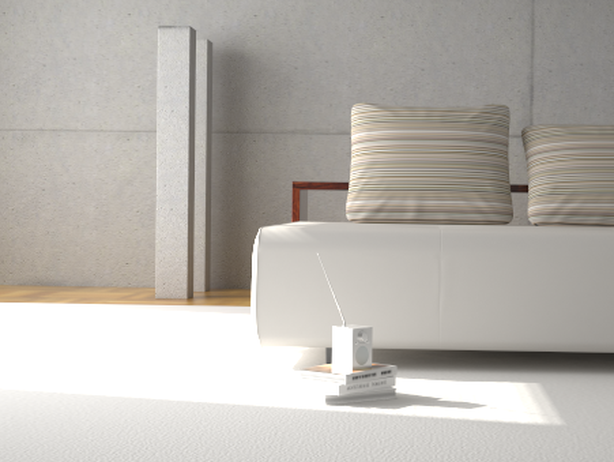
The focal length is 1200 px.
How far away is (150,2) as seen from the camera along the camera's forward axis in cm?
849

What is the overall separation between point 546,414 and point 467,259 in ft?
3.14

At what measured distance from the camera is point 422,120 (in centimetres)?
584

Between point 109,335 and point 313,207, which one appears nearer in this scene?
point 109,335

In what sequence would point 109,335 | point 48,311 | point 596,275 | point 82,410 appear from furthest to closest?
1. point 48,311
2. point 109,335
3. point 596,275
4. point 82,410

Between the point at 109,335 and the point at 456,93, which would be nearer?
the point at 109,335

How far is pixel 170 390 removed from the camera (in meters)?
3.95

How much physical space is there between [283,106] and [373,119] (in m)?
2.58

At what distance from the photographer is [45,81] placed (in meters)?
8.57

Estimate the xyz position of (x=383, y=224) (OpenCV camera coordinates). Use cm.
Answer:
(35, -3, 549)

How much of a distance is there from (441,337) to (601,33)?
447 cm

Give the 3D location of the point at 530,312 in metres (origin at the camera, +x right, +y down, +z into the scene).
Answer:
(0.81, 0.30, 4.33)

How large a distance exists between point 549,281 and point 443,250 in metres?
0.40

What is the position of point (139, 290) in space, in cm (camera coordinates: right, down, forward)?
(-112, 40, 820)

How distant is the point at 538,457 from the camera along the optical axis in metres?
2.92

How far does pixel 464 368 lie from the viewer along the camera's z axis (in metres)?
4.49

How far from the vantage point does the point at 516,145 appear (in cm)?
826

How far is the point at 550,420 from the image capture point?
3.42m

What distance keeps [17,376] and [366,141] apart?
2.26m

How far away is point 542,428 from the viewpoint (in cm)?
330

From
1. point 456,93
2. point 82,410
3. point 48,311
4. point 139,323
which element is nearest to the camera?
point 82,410

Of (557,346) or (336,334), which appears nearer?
(336,334)

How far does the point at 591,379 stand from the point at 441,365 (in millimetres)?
601
